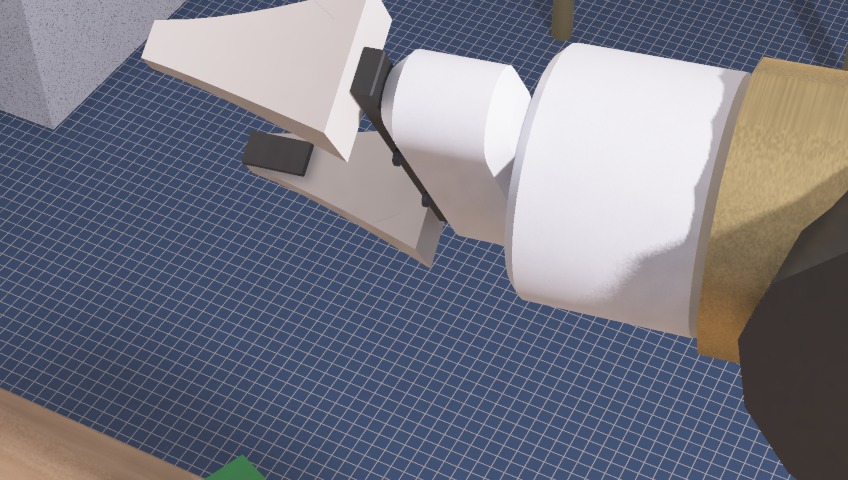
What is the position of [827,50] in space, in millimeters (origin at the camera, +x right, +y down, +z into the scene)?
(531, -249, 2024)

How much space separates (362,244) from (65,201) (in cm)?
36.7

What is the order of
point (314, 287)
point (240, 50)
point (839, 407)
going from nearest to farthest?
1. point (839, 407)
2. point (240, 50)
3. point (314, 287)

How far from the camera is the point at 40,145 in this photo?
191.6 centimetres

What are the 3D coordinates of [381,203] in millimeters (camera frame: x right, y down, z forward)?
(-13, -11, 459)

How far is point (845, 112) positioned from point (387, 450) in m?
1.25

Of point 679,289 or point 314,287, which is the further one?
point 314,287

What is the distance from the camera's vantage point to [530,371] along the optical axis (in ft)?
5.42

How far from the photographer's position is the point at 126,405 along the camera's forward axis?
162.7cm

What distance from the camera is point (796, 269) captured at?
339 millimetres

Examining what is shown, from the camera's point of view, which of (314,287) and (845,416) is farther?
(314,287)

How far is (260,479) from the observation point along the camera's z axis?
680 mm

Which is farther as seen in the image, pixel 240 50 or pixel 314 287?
pixel 314 287

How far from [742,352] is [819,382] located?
0.02 meters

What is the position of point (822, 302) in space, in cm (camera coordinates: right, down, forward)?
(8.8, 1.4, 33.9)

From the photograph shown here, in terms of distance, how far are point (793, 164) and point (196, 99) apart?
1.67 meters

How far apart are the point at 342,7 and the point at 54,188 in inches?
60.85

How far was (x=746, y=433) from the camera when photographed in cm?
159.0

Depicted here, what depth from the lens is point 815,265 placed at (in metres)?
0.33

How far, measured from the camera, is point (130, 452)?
76.3 centimetres

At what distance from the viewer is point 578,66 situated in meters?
0.39

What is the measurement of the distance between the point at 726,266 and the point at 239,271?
4.686 ft

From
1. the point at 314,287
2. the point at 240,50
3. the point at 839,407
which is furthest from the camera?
the point at 314,287
